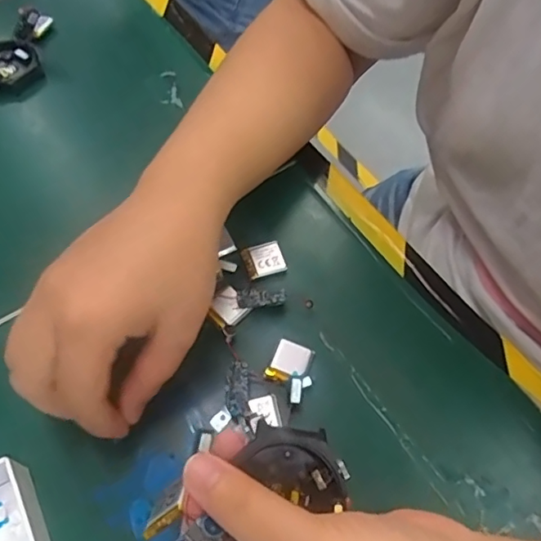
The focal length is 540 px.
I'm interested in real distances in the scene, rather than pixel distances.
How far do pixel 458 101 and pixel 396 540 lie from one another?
22.7 cm

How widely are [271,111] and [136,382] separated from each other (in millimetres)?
167

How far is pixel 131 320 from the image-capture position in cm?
23.5

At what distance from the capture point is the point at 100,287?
23.0 centimetres

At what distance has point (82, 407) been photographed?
240mm

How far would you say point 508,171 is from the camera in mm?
287

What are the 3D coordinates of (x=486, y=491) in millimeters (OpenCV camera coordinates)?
(105, 107, 265)

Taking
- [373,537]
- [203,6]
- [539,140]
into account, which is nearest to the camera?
[373,537]

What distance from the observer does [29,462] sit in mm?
271

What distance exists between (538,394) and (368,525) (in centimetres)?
14.6

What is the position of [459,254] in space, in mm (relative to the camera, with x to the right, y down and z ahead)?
(140, -12, 399)

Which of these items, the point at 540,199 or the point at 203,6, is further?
the point at 203,6

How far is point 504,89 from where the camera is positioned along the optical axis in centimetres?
26.5

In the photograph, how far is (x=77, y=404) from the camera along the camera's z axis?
240 millimetres

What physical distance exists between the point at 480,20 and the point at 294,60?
0.348ft

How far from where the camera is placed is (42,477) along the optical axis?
0.269 meters

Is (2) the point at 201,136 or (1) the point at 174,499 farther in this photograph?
(2) the point at 201,136

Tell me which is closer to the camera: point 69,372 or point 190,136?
point 69,372

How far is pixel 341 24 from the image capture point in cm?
33.8

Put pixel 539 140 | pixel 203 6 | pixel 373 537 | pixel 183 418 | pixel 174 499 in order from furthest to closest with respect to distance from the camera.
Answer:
pixel 203 6, pixel 183 418, pixel 539 140, pixel 174 499, pixel 373 537

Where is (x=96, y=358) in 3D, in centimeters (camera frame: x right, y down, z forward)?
(-7.4, 3.7, 22.9)

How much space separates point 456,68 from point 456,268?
16.0cm

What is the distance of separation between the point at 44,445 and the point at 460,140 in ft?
0.930
